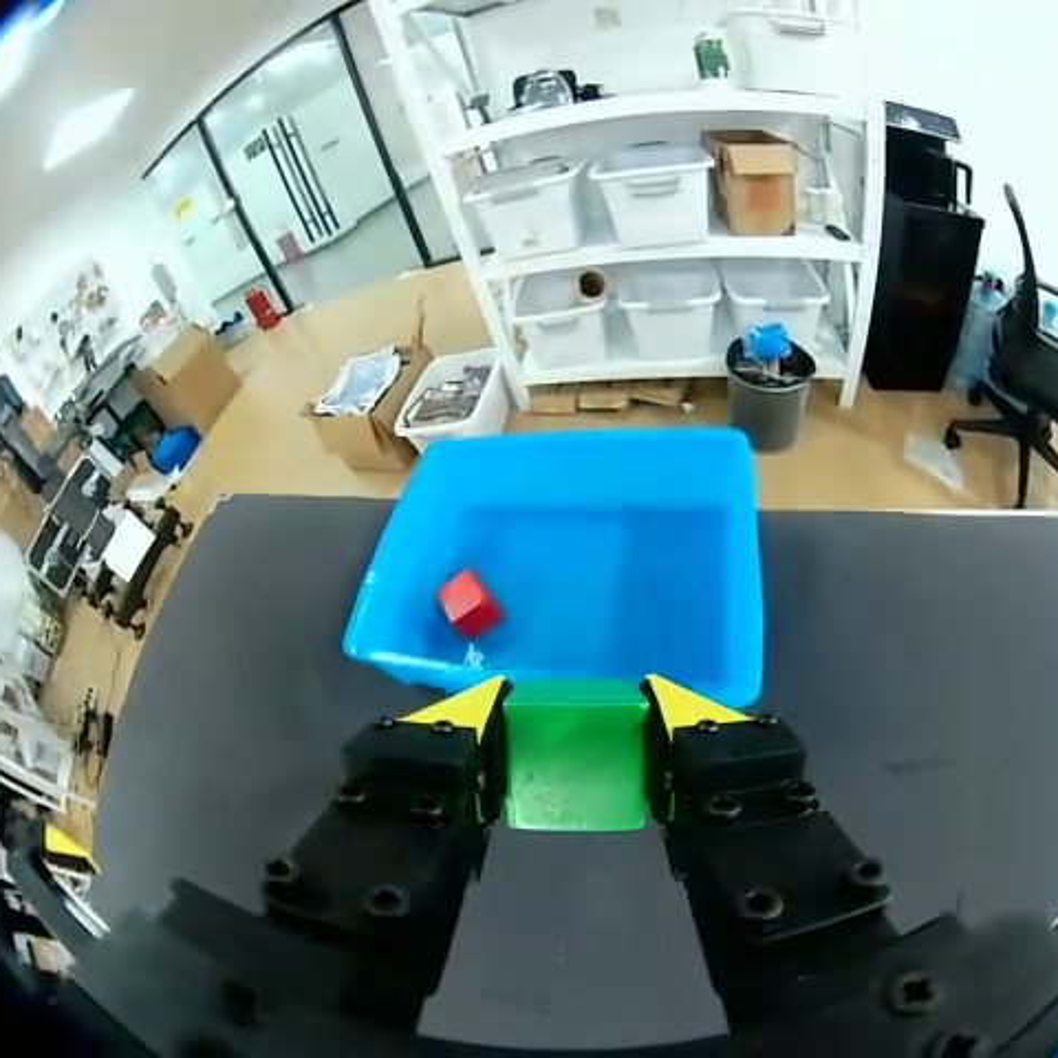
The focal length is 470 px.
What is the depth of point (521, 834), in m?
0.216
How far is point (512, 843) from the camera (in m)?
0.213
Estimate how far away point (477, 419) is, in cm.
138.9
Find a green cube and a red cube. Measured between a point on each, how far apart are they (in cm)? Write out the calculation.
Green cube: at (574, 761), depth ≈ 9.1 cm
Red cube: at (470, 602), depth ≈ 28.4 cm
Difference in the image plane ≈ 7.4 cm
Depth difference = 28.4 - 9.1 = 19.3 cm
Straight-line distance = √(difference in the image plane² + depth difference²) = √(7.4² + 19.3²) = 20.7 cm
